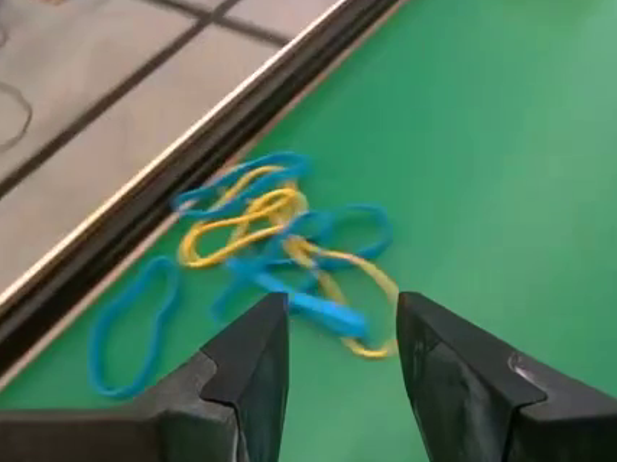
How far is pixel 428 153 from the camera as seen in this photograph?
28.1cm

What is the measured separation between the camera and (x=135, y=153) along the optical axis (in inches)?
59.07

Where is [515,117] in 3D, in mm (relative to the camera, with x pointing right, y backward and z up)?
(126, -287, 69)

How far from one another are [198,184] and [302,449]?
0.538 feet

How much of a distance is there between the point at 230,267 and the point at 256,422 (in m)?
0.180

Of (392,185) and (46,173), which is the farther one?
(46,173)

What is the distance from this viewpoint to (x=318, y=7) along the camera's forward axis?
1818 millimetres

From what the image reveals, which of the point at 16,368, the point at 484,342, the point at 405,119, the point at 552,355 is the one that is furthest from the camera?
the point at 405,119

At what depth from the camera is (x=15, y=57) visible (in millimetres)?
1934

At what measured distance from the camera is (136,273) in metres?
0.258

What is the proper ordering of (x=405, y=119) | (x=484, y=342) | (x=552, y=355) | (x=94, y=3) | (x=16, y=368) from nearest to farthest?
(x=484, y=342)
(x=552, y=355)
(x=16, y=368)
(x=405, y=119)
(x=94, y=3)

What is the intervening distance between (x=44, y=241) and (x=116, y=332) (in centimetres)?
129.1

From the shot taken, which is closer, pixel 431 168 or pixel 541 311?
pixel 541 311

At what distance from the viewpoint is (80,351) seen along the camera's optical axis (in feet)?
0.774

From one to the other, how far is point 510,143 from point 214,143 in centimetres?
17.7

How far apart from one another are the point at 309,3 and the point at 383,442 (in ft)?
6.293

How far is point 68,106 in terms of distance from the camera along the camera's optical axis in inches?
66.61

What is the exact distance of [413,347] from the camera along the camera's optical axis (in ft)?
0.302

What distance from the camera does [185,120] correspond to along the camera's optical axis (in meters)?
1.552

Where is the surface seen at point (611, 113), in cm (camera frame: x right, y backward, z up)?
(18.0, -27.9, 7.0)

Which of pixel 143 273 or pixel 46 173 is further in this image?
pixel 46 173

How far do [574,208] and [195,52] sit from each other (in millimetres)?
1752

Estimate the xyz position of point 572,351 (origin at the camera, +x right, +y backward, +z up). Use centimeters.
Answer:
(11.6, -20.7, -5.3)
